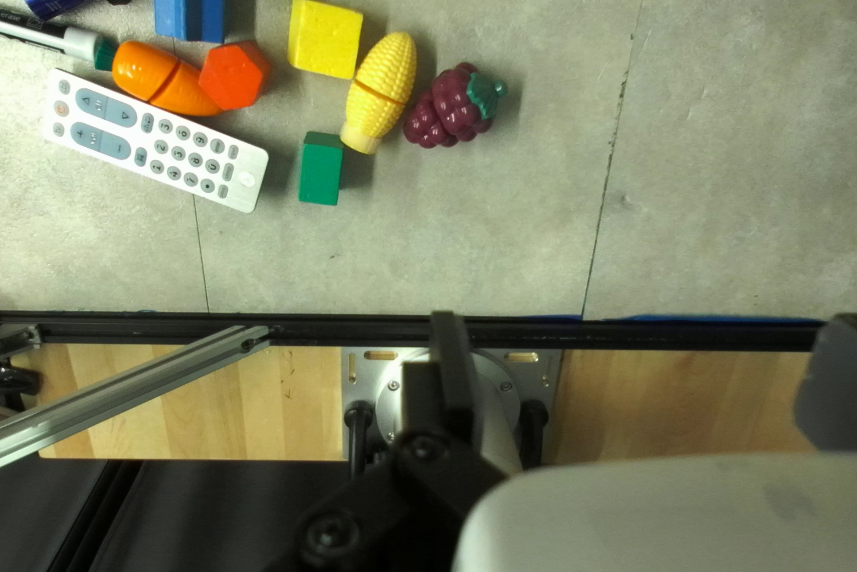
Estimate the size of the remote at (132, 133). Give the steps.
Real size: about 14.9 cm
Edges: (47, 102), (261, 182)
Apparent size = sqrt((261 - 47)^2 + (182 - 102)^2) = 228 px
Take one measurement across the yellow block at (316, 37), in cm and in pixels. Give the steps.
Real size: about 4.4 cm
Edges: (289, 33), (358, 43)
Apparent size = sqrt((358 - 289)^2 + (43 - 33)^2) = 70 px
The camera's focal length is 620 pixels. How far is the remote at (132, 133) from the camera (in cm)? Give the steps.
Depth = focal length * real size / apparent size = 620 * 14.9 / 228 = 40.5 cm
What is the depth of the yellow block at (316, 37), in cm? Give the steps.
Depth = focal length * real size / apparent size = 620 * 4.4 / 70 = 39.0 cm
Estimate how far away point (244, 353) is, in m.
0.492
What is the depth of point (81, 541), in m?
0.987
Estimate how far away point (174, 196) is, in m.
0.463
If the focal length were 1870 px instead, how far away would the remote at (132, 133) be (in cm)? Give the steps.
Depth = focal length * real size / apparent size = 1870 * 14.9 / 228 = 122.2 cm
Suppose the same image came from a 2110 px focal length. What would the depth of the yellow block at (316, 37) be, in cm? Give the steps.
Depth = focal length * real size / apparent size = 2110 * 4.4 / 70 = 132.6 cm
